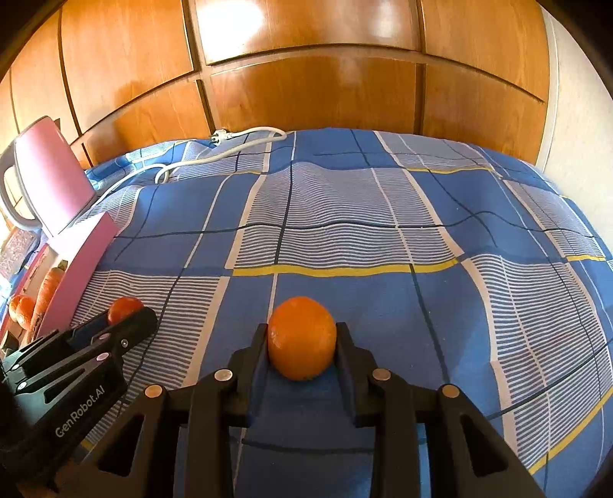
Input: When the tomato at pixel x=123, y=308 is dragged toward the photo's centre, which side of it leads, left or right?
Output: right
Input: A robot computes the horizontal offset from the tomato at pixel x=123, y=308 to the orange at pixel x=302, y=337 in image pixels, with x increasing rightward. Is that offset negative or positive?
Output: positive
